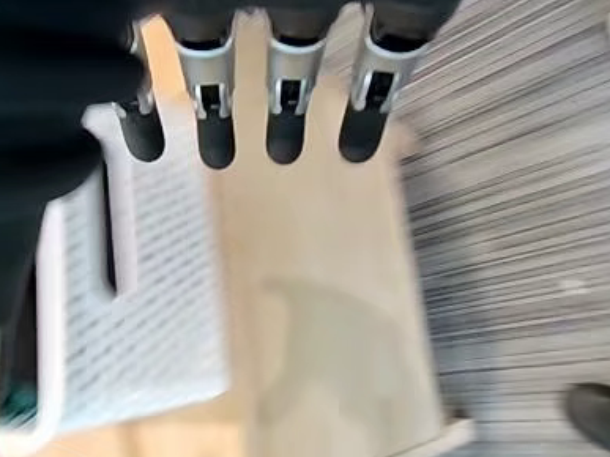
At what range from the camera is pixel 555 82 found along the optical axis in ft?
2.411

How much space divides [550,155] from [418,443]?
41.3cm

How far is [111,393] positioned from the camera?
0.804ft

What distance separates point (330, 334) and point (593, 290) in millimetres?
372

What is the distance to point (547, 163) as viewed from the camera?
28.40 inches

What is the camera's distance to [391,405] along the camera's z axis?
531 millimetres

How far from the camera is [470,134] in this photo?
0.782 m

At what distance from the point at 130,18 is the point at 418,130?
2.622 feet

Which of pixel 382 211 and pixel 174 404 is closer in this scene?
pixel 174 404

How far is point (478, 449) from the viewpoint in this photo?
698mm

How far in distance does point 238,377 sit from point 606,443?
465 mm

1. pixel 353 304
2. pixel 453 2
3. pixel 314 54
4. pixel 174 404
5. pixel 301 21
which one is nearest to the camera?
pixel 453 2

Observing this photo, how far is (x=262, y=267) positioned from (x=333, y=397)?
13.6cm

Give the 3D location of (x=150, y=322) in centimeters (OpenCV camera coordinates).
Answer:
(-9.0, 5.5, 28.1)

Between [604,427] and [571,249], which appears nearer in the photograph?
[604,427]

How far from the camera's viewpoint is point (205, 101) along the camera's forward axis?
14.7cm

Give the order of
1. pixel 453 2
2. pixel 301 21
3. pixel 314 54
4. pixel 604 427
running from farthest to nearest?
pixel 604 427
pixel 314 54
pixel 301 21
pixel 453 2

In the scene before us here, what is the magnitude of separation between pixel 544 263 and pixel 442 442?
264mm

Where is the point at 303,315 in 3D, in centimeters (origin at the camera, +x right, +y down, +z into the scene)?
(-0.2, 7.8, 44.5)

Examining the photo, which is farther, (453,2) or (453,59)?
(453,59)

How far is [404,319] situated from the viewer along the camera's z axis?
619mm

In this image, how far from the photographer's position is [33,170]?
0.057m

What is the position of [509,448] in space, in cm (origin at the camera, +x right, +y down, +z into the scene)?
(25.3, 27.8, 68.2)
